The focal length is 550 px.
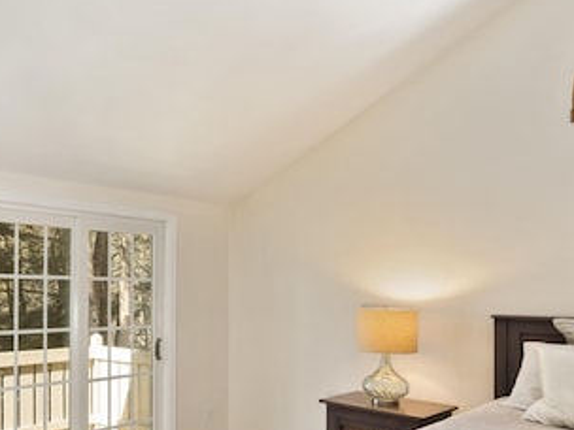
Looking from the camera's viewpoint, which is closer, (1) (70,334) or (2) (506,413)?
(2) (506,413)

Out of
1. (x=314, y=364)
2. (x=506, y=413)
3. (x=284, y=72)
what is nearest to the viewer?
(x=506, y=413)

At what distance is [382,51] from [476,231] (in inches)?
45.5

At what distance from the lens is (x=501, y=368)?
10.4 ft

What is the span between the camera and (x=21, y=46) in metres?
2.32

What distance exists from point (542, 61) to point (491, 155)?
528 millimetres

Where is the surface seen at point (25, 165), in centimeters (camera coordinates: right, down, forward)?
(-152, -29, 303)

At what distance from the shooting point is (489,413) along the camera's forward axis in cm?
249

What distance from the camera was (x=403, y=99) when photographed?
3816 millimetres

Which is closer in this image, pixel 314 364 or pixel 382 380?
pixel 382 380

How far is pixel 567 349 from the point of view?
2530 mm

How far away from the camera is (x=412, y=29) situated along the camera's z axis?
3.33 meters

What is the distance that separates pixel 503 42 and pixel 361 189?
43.8 inches

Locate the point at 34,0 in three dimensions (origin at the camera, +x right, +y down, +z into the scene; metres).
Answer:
(-1.00, -0.84, 2.16)

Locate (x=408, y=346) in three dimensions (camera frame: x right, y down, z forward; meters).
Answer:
(0.66, 0.75, 3.22)

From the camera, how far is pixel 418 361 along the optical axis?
3.54m

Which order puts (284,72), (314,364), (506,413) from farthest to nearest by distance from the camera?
(314,364) → (284,72) → (506,413)

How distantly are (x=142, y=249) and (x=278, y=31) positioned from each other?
1.79 metres

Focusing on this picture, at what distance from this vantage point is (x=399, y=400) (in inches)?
129

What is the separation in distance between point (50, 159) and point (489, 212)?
2.53 m

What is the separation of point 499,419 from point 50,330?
97.0 inches

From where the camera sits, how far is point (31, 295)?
10.2 ft
